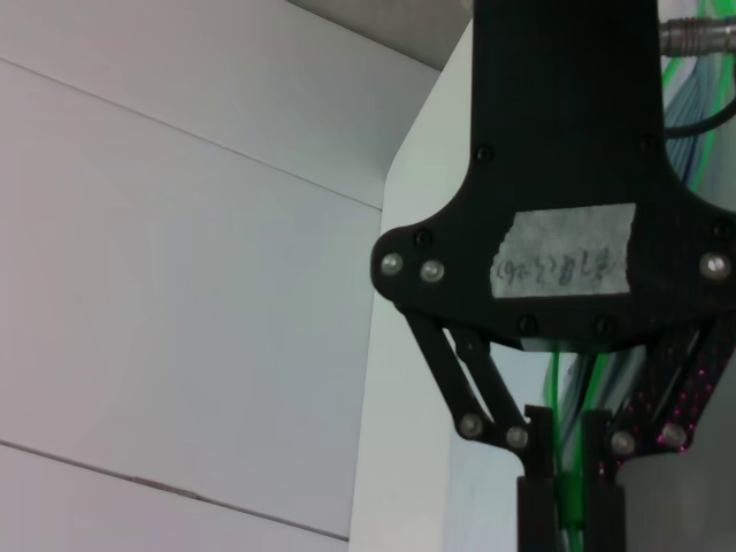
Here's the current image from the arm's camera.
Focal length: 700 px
The 3D distance between the green strip located at (565,506) and the spot at pixel (53,21) comes to 30.6 inches.
From the viewpoint of this photo, the green strip located at (565,506) is 6.1 inches away.
Measured in 3D, the distance from the spot at pixel (443,449) to the spot at pixel (212,455) is 7.7 inches.
The spot at pixel (305,285) lies at a distance from the spot at pixel (288,421) of about 6.0 inches.
Of the pair the spot at pixel (53,21) and the spot at pixel (50,473), the one farther out is the spot at pixel (53,21).
